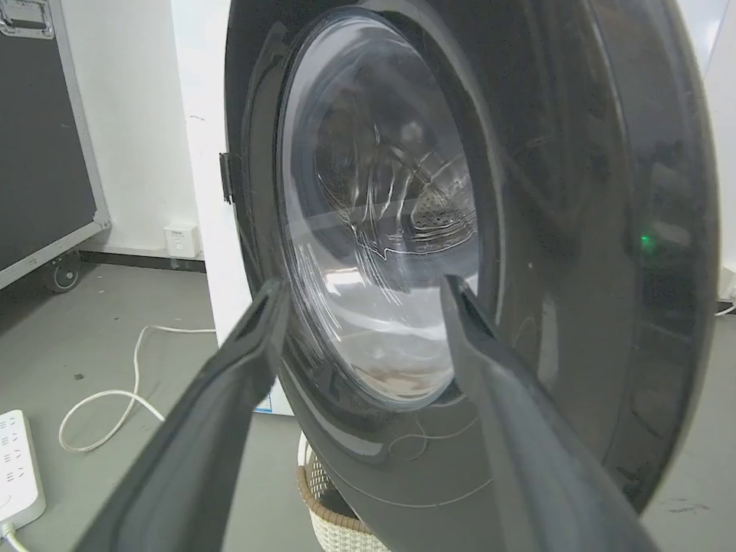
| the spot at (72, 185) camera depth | 1051 millimetres. |
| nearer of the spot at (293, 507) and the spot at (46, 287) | The spot at (293, 507). |
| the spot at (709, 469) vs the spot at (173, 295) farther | The spot at (173, 295). |
